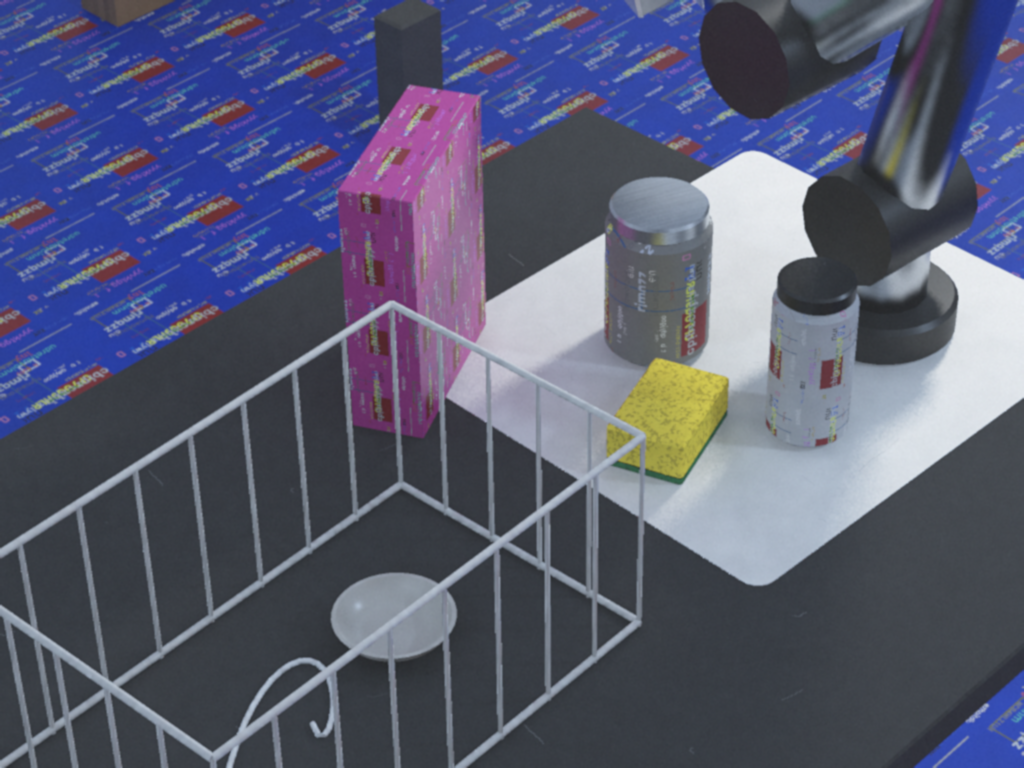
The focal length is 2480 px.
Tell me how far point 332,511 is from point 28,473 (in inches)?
9.51

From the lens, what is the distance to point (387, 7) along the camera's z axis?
387.3cm

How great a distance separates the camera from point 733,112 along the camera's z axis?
3.610 meters

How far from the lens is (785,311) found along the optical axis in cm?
184.9

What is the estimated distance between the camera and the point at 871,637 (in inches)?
68.87

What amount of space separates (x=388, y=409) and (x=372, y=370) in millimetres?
37

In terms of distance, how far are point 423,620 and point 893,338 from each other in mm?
472

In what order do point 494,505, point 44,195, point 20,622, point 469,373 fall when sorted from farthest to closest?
point 44,195, point 469,373, point 494,505, point 20,622

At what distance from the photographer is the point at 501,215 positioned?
218.1 centimetres

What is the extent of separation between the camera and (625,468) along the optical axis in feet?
6.224

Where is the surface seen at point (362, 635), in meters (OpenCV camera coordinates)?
(-0.106, 0.178, 1.752)

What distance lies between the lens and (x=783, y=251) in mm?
2130

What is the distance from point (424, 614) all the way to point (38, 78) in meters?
2.144

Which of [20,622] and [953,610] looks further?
[953,610]

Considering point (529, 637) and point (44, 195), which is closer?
point (529, 637)

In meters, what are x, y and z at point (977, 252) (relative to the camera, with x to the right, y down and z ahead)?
(0.622, -0.176, 3.317)

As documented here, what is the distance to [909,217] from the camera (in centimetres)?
192.5

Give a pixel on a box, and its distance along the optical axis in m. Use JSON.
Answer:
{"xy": [413, 255], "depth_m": 1.828}
